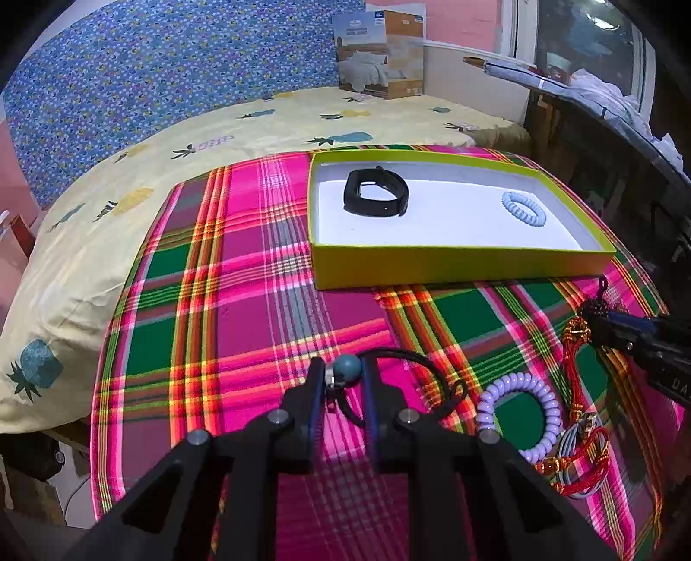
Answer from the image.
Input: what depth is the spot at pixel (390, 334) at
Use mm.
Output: Approximately 139 millimetres
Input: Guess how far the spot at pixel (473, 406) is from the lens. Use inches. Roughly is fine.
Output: Approximately 4 inches
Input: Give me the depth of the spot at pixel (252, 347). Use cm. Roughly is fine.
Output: Approximately 13 centimetres
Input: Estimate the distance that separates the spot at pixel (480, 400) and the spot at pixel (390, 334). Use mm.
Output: Approximately 59 millimetres
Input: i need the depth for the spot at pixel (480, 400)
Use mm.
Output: Approximately 109 millimetres
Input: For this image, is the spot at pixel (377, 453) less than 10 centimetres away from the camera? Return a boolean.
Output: True
